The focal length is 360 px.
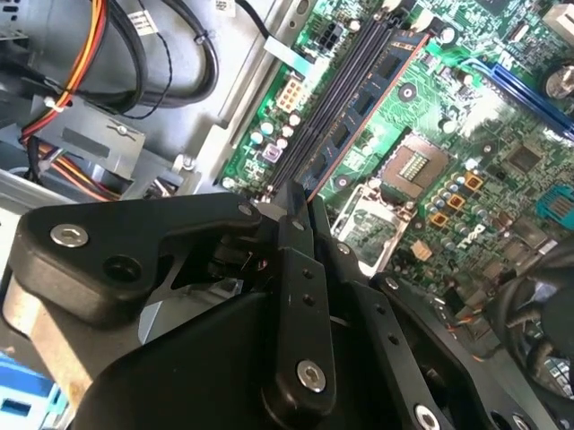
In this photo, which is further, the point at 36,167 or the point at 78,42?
the point at 78,42

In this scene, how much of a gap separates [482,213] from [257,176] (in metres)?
0.176

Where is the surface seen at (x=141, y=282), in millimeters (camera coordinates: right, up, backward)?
(-28, -13, -67)

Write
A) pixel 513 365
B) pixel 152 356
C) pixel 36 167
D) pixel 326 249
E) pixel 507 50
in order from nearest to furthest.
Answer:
pixel 152 356 → pixel 326 249 → pixel 36 167 → pixel 507 50 → pixel 513 365

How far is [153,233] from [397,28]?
0.641 feet

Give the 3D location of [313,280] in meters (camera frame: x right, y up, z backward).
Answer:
(0.007, -0.017, -0.090)

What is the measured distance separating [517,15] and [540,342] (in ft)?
0.662

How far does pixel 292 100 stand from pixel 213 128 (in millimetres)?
60

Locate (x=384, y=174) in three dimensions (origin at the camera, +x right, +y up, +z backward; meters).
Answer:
(0.072, 0.030, -0.261)

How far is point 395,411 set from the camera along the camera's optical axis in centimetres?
6.3

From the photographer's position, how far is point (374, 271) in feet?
0.915

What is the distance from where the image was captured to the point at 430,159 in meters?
0.255

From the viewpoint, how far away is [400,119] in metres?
0.243

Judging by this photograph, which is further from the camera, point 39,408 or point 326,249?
point 39,408

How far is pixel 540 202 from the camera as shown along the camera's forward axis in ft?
0.900

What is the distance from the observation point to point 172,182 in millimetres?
259

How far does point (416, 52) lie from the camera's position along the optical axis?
0.216 metres

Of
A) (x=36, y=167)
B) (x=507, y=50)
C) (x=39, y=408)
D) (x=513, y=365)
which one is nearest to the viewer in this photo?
(x=39, y=408)

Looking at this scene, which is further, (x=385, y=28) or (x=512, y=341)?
(x=512, y=341)

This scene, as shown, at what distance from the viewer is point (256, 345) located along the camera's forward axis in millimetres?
73

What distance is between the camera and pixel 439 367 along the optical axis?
9.2 centimetres

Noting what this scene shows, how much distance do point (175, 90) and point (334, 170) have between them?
0.413 feet

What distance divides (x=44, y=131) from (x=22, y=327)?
0.169 m
